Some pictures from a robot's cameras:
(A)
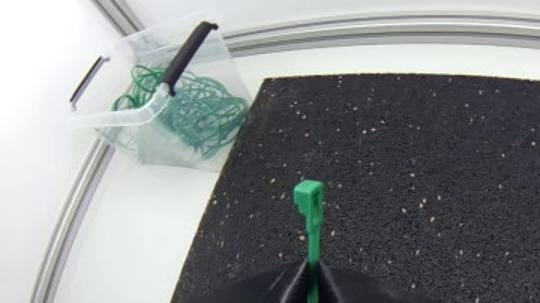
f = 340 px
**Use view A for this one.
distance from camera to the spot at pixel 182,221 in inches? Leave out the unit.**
19.3

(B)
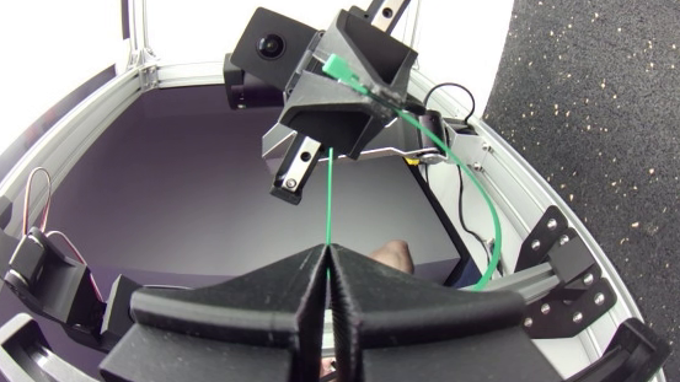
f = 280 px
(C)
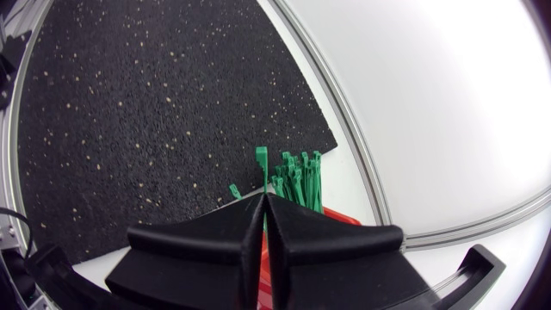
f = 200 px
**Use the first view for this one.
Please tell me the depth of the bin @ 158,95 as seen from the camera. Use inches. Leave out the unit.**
14.5

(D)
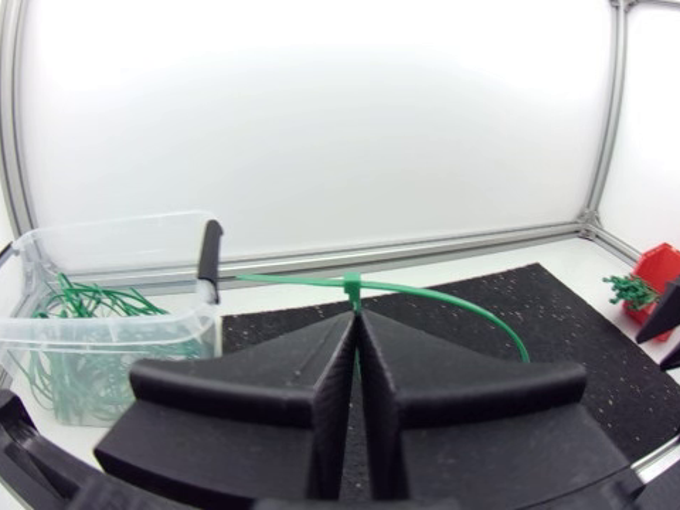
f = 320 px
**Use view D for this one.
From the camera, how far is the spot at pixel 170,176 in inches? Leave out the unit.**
17.2

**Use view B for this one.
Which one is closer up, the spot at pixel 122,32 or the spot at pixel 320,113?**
spot at pixel 320,113

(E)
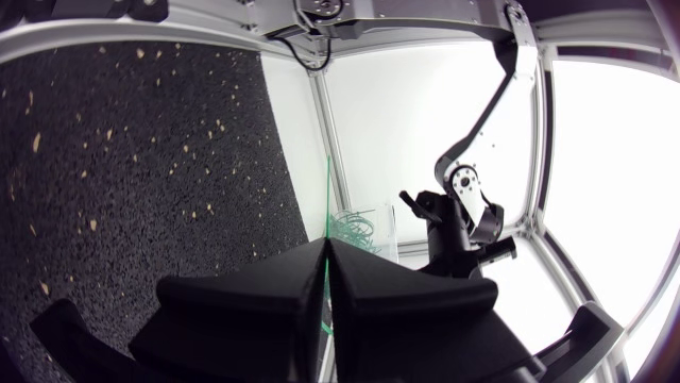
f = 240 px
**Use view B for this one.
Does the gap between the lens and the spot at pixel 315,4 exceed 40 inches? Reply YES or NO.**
NO

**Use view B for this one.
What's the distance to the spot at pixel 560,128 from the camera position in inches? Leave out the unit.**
11.0

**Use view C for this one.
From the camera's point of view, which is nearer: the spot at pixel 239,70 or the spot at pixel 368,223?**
spot at pixel 239,70

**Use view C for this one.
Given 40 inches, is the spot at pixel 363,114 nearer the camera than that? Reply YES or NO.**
YES

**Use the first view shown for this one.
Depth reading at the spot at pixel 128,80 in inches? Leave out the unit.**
24.3

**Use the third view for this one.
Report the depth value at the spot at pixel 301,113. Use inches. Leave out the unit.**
16.0

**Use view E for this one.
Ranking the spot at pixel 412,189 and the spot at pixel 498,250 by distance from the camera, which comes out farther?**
spot at pixel 412,189

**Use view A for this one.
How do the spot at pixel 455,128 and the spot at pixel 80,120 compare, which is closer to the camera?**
spot at pixel 455,128

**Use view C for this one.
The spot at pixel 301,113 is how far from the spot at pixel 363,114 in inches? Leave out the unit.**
8.6

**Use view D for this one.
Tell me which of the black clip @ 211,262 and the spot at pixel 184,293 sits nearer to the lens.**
black clip @ 211,262

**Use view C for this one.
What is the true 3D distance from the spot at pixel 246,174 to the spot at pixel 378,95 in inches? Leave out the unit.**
16.0

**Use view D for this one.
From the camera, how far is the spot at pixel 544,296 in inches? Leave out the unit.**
19.2

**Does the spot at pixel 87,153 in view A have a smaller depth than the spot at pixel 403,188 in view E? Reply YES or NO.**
YES

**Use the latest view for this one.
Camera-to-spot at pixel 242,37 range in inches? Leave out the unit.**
9.4

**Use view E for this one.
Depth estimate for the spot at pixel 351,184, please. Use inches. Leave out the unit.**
32.3

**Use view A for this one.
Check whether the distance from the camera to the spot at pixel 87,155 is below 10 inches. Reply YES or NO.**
NO

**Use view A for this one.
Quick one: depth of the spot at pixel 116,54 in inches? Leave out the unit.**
23.2

